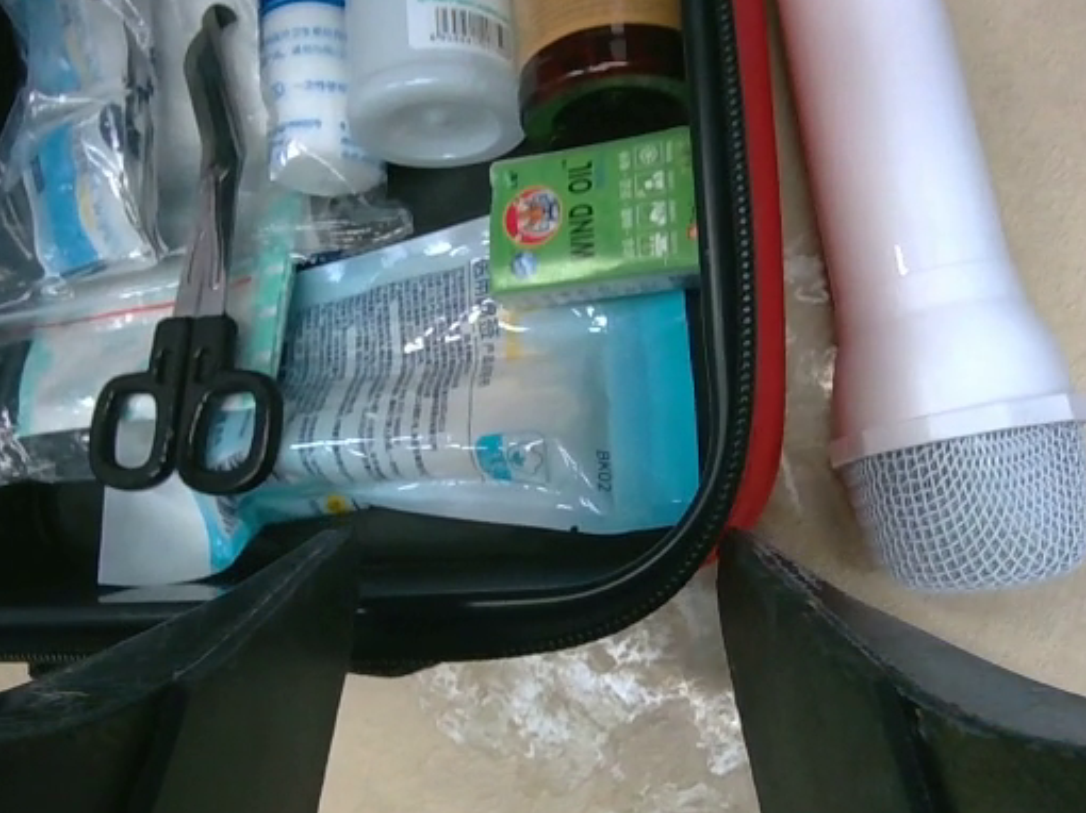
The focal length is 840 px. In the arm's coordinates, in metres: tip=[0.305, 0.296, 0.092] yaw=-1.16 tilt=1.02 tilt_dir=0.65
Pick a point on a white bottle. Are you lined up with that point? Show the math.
White bottle: pixel (431, 30)
Going straight down, the gripper lands at: (601, 547)
Offset right in the picture: about -0.034 m
Offset up in the picture: about 0.118 m
Picture right, in the arm's axes = (cos(yaw), sin(yaw)) = (cos(-1.16), sin(-1.16)) = (0.399, -0.917)
Picture up, in the arm's axes = (-sin(yaw), cos(yaw)) = (0.917, 0.399)
Move = offset right * picture right + offset up * picture up = -0.034 * (0.399, -0.917) + 0.118 * (0.917, 0.399) = (0.095, 0.078) m
Target = tip + move = (0.305, 0.296) + (0.095, 0.078) = (0.400, 0.374) m
Length of the move = sqrt(0.095^2 + 0.078^2) = 0.123 m
Lined up (within 0.02 m)? 0.123 >= 0.02, so no
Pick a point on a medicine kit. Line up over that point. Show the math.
Medicine kit: pixel (535, 430)
Going straight down, the gripper lands at: (601, 547)
Offset right in the picture: about -0.018 m
Offset up in the picture: about 0.027 m
Picture right, in the arm's axes = (cos(yaw), sin(yaw)) = (cos(-1.16), sin(-1.16)) = (0.399, -0.917)
Picture up, in the arm's axes = (-sin(yaw), cos(yaw)) = (0.917, 0.399)
Move = offset right * picture right + offset up * picture up = -0.018 * (0.399, -0.917) + 0.027 * (0.917, 0.399) = (0.018, 0.027) m
Target = tip + move = (0.305, 0.296) + (0.018, 0.027) = (0.323, 0.323) m
Length of the move = sqrt(0.018^2 + 0.027^2) = 0.032 m
Lined up to begin with (within 0.02 m)? 0.032 >= 0.02, so no
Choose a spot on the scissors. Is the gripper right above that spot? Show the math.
Scissors: pixel (190, 377)
Going straight down, the gripper lands at: (601, 547)
Offset right in the picture: about -0.108 m
Offset up in the picture: about 0.044 m
Picture right, in the arm's axes = (cos(yaw), sin(yaw)) = (cos(-1.16), sin(-1.16)) = (0.399, -0.917)
Picture up, in the arm's axes = (-sin(yaw), cos(yaw)) = (0.917, 0.399)
Move = offset right * picture right + offset up * picture up = -0.108 * (0.399, -0.917) + 0.044 * (0.917, 0.399) = (-0.003, 0.117) m
Target = tip + move = (0.305, 0.296) + (-0.003, 0.117) = (0.302, 0.413) m
Length of the move = sqrt((-0.003)^2 + 0.117^2) = 0.117 m
Lined up (within 0.02 m)? 0.117 >= 0.02, so no
